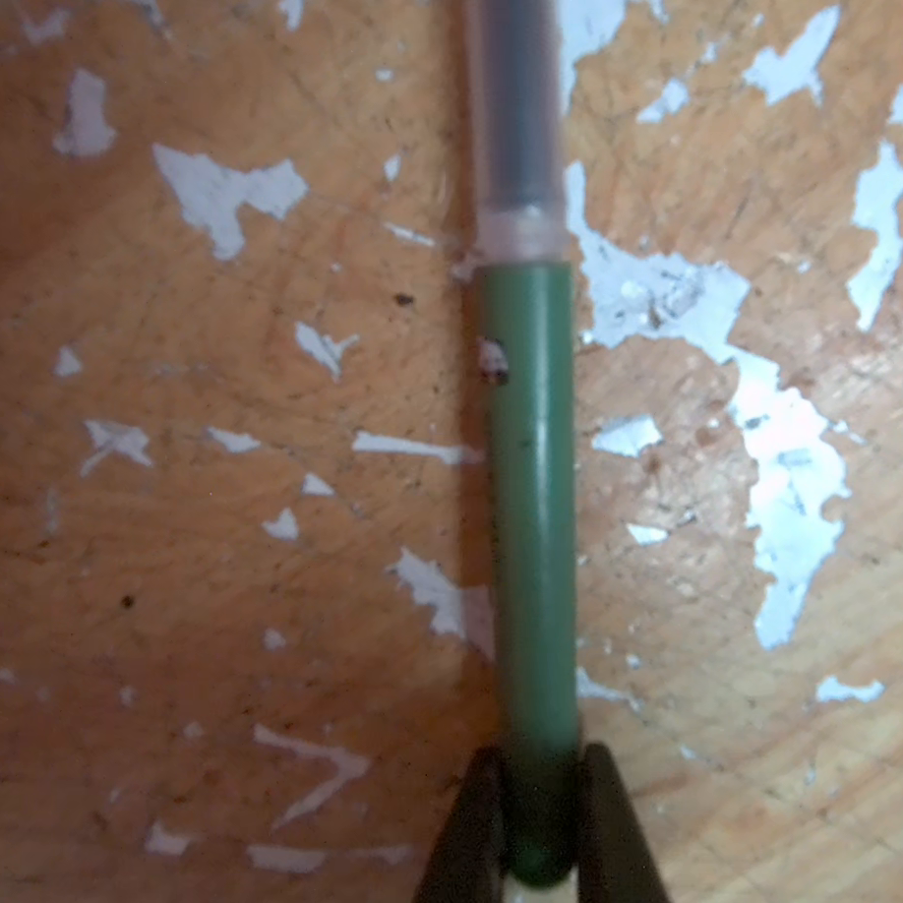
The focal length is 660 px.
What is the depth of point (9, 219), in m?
0.078
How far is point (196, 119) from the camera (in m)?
0.079
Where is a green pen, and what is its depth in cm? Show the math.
Location: (526, 348)
Endpoints: (480, 363), (572, 358)
Size in pixels = √((572 - 480)² + (363 - 358)²) = 92 px
Real size ≈ 1.1 cm
Depth = focal length · real size / size in pixels = 660 · 1.1 / 92 = 7.9 cm
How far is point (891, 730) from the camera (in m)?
0.105
